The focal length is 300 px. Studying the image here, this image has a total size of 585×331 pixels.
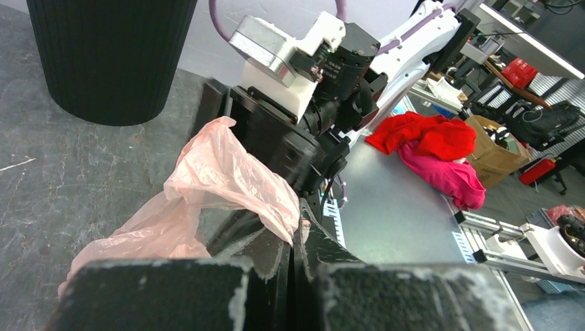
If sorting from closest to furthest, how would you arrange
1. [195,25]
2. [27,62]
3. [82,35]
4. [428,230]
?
1. [82,35]
2. [27,62]
3. [195,25]
4. [428,230]

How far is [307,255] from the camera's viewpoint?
7.9cm

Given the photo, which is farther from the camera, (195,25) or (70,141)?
(195,25)

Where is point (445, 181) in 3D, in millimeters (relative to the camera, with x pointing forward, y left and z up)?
(809, -405, -40)

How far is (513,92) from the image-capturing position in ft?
9.58

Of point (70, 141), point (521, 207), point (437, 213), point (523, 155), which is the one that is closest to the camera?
point (70, 141)

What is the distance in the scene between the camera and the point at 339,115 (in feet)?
1.12

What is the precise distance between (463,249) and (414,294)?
808mm

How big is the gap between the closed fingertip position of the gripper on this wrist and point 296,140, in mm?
75

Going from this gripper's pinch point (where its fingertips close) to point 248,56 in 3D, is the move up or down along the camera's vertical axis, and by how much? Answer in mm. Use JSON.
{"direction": "up", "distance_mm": 90}

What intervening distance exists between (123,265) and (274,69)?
172 mm

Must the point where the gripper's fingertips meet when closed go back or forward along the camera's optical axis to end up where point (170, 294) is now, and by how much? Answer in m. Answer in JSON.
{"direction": "back", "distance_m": 0.118}

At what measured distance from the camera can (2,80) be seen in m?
0.47

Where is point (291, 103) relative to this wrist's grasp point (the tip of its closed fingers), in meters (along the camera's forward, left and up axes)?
(0.073, 0.003, 0.065)

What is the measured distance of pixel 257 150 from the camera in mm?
244

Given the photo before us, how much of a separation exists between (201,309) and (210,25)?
2.383 ft

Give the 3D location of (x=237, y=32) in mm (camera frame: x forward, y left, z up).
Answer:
(192, 39, 86)

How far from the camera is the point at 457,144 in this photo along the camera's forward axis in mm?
822

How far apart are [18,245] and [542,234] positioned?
1124 mm

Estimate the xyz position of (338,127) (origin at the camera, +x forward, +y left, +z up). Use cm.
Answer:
(35.2, -4.8, 4.6)

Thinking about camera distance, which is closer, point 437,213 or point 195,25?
point 195,25

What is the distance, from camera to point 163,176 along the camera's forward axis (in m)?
0.48

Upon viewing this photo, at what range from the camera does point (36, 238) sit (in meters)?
0.35

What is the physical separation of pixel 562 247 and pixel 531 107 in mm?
3202

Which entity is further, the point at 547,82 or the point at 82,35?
the point at 547,82

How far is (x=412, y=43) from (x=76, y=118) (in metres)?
0.53

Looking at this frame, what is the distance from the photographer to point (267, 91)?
22.7cm
